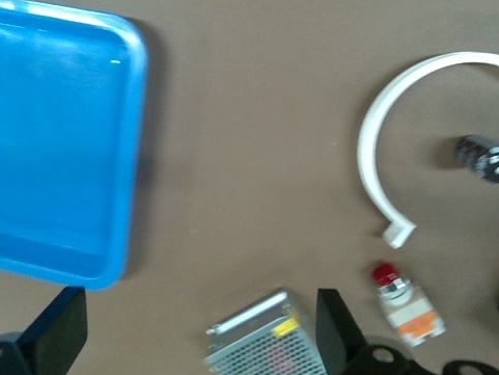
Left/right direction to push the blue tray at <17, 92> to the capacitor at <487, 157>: right.
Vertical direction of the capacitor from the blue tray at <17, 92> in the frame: down
